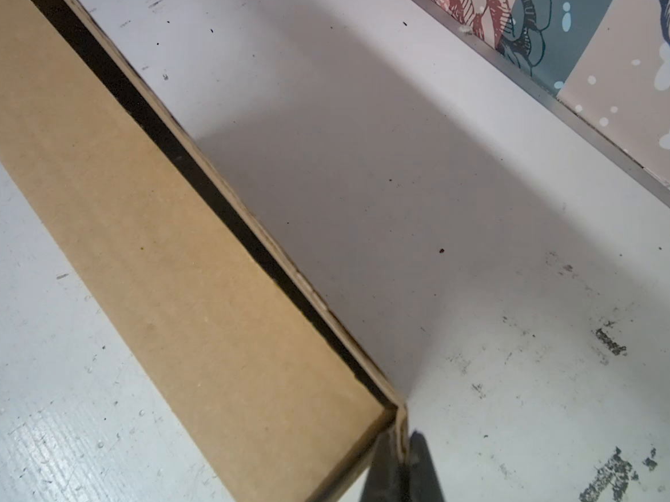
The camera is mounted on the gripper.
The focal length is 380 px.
Which of the spot at [159, 160] or the spot at [20, 344] is the shorter distance from the camera?
Options: the spot at [20, 344] | the spot at [159, 160]
Answer:
the spot at [159, 160]
Which is more close to camera, the spot at [373, 219] or the spot at [97, 221]?
Options: the spot at [97, 221] | the spot at [373, 219]
Answer:
the spot at [97, 221]
From where the camera sits, does the spot at [84, 137] lie nearer than the spot at [211, 302]?
Options: Yes | No
Answer:
No
